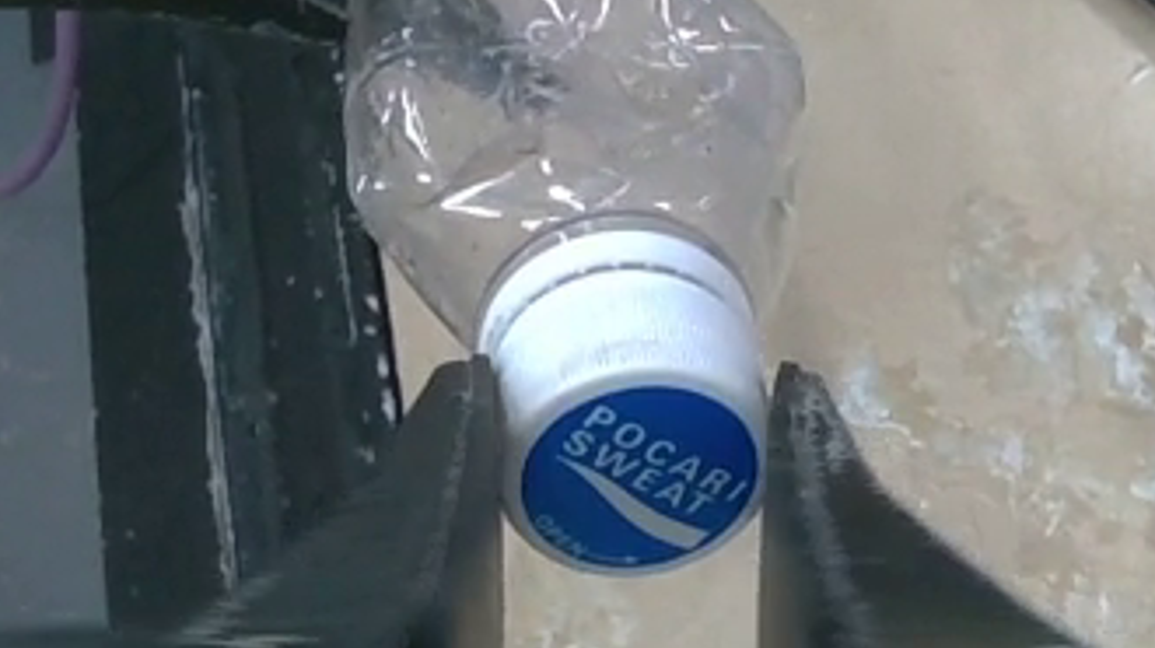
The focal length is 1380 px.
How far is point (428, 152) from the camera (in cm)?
17.5
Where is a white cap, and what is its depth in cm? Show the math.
Location: (621, 334)
Edge pixels: (599, 231), (658, 569)
Apparent size = sqrt((658 - 599)^2 + (569 - 231)^2) = 343 px
Real size: about 3.6 cm
Distance from the camera = focal length * real size / apparent size = 1380 * 3.6 / 343 = 14.5 cm
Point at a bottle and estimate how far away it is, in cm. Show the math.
Location: (575, 106)
Edge pixels: (346, 150), (793, 187)
Apparent size = sqrt((793 - 346)^2 + (187 - 150)^2) = 449 px
Real size: about 5.9 cm
Distance from the camera = focal length * real size / apparent size = 1380 * 5.9 / 449 = 18.1 cm
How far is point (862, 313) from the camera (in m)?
0.386
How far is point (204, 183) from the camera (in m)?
0.471
